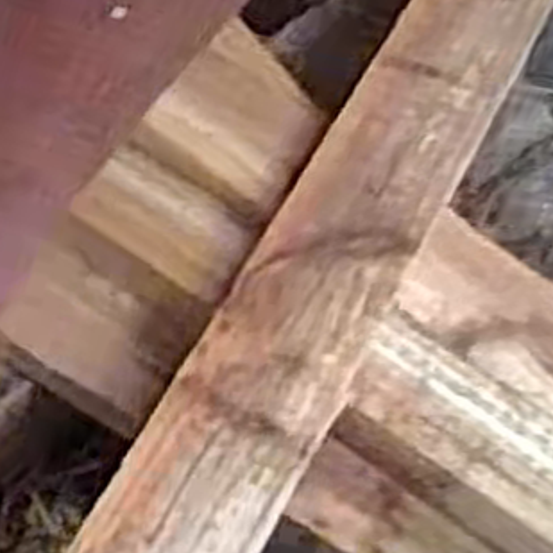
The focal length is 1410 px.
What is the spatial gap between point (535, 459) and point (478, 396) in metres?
0.030

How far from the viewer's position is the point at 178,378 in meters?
0.469

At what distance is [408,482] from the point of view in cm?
49.5

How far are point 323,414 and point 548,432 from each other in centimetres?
9.0

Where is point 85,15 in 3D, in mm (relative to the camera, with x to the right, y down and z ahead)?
(-36, -49, 269)

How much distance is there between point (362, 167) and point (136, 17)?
0.269 meters

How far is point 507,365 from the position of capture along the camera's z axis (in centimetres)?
51.9

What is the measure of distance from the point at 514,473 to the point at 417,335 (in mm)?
62

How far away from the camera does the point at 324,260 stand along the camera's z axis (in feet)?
1.663

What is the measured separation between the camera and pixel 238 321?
0.490 meters

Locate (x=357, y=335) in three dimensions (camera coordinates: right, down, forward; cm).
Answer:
(2.7, 2.0, 49.2)

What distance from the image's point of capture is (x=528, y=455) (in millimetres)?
502

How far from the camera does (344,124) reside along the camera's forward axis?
1.788ft

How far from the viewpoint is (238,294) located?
498 mm

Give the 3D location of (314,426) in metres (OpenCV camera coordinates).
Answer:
(0.012, 0.050, 0.468)

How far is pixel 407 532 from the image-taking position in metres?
0.488
